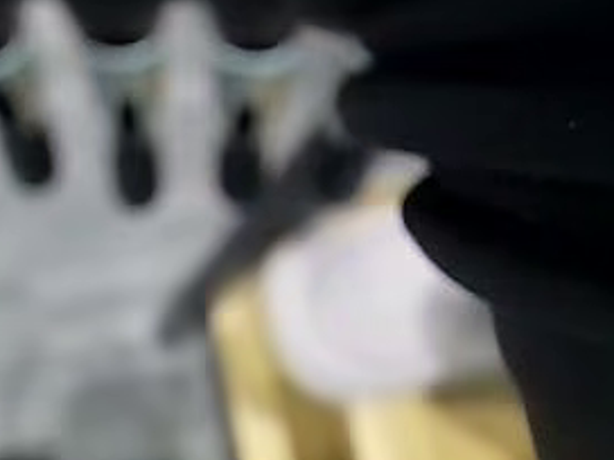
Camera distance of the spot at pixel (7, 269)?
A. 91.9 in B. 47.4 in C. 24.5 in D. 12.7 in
C

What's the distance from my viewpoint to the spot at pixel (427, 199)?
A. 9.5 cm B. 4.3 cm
A

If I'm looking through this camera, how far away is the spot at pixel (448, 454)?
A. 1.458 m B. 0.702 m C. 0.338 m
C

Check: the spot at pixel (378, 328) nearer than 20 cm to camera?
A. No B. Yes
A

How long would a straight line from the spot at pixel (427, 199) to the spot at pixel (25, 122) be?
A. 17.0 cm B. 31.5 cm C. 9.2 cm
C

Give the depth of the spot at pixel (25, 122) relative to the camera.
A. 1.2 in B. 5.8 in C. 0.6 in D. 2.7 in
B

